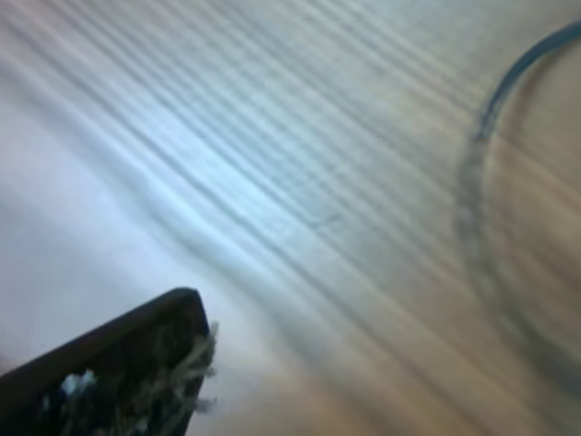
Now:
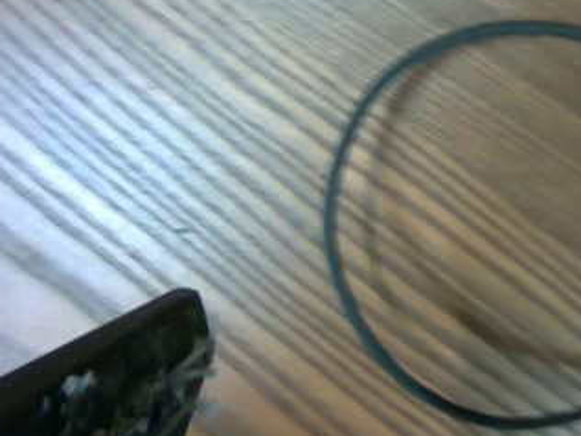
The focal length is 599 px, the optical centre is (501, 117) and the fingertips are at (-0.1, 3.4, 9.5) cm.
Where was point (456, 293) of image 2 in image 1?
out of view
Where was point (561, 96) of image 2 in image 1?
out of view
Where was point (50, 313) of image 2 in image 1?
[219, 296]
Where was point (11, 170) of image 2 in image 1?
[186, 165]
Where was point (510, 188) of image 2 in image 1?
out of view
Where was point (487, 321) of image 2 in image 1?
out of view
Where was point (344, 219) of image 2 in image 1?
[486, 207]
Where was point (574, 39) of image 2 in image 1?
out of view
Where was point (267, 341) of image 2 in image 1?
[413, 324]
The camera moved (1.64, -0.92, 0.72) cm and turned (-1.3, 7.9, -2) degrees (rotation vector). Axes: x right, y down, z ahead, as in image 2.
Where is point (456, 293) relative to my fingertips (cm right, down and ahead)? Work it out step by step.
Match in image 1: out of view, so can't triangulate
Depth ≈ 20.8 cm
Right of the camera = (x − centre x) × depth / focal length = (456 − 501) × 20.8 / 599 = -1.6 cm
Down from the camera = (y − centre y) × depth / focal length = (293 − 117) × 20.8 / 599 = 6.1 cm
From the fingertips = (right, down, depth) − fingertips = (-1.6, 6.1, 20.8) − (-0.1, 3.4, 9.5) = (-1.5, 2.7, 11.3) cm
Between the fingers? no
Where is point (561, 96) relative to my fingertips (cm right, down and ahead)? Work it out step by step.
Match in image 1: out of view, so can't triangulate
Depth ≈ 19.8 cm
Right of the camera = (x − centre x) × depth / focal length = (561 − 501) × 19.8 / 599 = 2.0 cm
Down from the camera = (y − centre y) × depth / focal length = (96 − 117) × 19.8 / 599 = -0.7 cm
From the fingertips = (right, down, depth) − fingertips = (2.0, -0.7, 19.8) − (-0.1, 3.4, 9.5) = (2.1, -4.1, 10.3) cm
Between the fingers? no
